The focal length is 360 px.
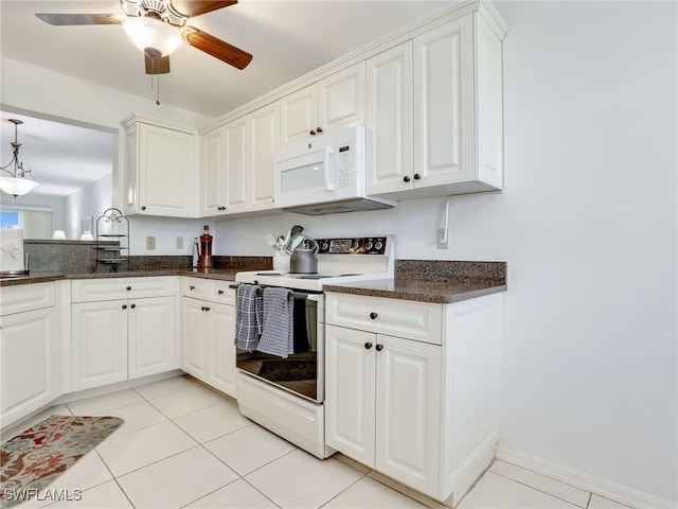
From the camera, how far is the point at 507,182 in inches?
70.5

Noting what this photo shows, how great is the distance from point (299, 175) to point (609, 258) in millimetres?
1655

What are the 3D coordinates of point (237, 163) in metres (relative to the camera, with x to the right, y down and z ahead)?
(-0.79, -0.71, 2.81)

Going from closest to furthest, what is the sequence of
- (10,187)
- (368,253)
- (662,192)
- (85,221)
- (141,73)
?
(662,192) → (368,253) → (141,73) → (10,187) → (85,221)

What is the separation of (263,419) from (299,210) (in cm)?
132

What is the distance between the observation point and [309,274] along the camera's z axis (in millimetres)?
2256

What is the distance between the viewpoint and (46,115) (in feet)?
8.70

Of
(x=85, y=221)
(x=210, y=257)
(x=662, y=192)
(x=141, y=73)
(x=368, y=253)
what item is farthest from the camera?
(x=85, y=221)

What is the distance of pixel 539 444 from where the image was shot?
5.59ft

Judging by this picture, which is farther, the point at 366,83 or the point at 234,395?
the point at 234,395

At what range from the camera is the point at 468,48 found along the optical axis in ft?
5.16

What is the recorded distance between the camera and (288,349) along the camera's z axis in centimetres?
178

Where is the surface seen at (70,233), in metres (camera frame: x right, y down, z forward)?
(-5.75, -0.44, 7.70)

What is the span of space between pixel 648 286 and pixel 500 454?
103 centimetres

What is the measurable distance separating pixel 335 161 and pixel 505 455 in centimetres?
175

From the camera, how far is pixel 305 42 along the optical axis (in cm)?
223

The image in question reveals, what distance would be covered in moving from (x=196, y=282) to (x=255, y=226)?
2.51 ft

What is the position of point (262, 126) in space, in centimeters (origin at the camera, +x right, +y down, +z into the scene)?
(-55, -92, 260)

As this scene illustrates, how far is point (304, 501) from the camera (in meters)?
1.47

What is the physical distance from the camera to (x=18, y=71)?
2518 mm

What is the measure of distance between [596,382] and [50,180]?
8.28 metres

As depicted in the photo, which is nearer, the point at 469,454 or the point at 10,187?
the point at 469,454

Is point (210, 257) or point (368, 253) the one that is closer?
point (368, 253)
